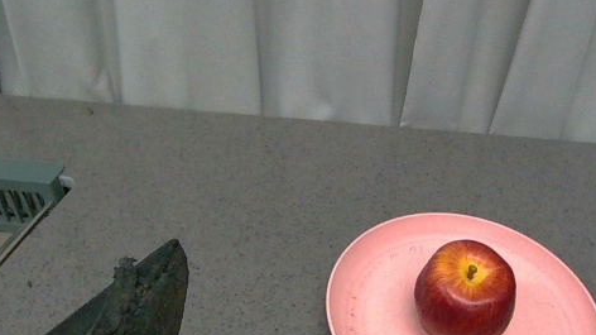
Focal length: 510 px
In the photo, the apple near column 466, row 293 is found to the right of the gripper.
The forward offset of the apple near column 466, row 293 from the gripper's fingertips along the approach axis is 7.7 inches.
